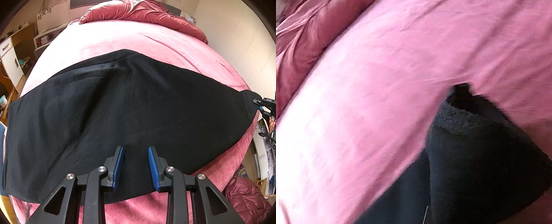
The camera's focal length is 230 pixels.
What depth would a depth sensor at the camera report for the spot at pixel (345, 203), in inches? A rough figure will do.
13 inches
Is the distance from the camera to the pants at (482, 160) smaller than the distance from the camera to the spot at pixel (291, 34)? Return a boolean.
True
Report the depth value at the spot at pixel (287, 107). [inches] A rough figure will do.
39 inches
